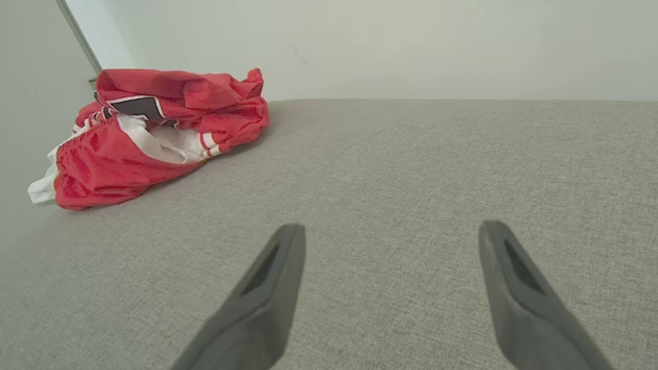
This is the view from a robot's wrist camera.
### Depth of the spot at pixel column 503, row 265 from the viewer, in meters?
Close to 0.09 meters.

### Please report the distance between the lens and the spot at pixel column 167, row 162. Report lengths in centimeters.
Depth: 44 centimeters.

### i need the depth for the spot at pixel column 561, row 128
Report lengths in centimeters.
It's about 30 centimeters away.

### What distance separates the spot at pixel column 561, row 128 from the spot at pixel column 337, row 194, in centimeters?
Roughly 17 centimeters.

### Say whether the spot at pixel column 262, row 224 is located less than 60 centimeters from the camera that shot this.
Yep.

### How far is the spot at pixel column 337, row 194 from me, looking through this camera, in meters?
Approximately 0.32 meters.

